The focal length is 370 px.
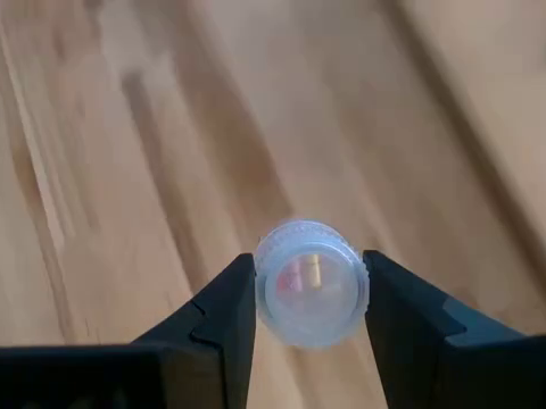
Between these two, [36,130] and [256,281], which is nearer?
[256,281]

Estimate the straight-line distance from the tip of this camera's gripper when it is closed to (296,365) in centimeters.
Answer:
15.3

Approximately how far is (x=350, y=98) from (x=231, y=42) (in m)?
0.104

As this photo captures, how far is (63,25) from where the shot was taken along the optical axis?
31.3 cm

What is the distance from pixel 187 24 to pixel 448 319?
0.303 meters

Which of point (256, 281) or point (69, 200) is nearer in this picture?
point (256, 281)

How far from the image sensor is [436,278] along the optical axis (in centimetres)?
23.6

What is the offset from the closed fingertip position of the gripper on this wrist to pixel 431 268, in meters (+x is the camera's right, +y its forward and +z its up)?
(0.092, 0.129, -0.023)

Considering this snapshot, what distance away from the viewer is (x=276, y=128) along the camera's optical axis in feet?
0.884

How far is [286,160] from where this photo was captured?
0.264 metres

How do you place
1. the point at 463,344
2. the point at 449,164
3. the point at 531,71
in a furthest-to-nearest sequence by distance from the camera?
the point at 449,164 > the point at 531,71 > the point at 463,344

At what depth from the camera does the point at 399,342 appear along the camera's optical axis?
0.074 m

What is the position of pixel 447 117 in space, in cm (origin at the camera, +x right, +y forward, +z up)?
(12.2, 25.6, 6.1)

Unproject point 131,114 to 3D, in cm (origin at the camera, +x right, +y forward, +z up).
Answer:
(-11.1, 28.7, 7.1)

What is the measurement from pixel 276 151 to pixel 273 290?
181 mm

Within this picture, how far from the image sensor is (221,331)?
6.3cm

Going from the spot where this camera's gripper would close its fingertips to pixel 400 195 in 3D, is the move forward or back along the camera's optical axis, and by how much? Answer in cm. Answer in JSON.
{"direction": "forward", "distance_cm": 14.0}

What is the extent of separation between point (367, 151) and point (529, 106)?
0.315 ft

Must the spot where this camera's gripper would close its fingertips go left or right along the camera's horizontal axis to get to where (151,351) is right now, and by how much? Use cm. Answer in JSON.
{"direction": "left", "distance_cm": 2.3}

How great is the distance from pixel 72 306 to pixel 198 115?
167 mm

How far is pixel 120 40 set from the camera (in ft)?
0.991

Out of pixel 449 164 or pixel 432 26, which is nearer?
pixel 432 26

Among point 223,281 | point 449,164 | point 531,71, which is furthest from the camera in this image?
point 449,164

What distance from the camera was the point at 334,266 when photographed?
0.094 meters

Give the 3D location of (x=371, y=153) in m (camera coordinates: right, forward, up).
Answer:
(0.069, 0.257, 0.035)

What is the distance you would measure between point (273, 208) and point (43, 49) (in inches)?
9.58

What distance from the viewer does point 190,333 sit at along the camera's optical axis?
0.200ft
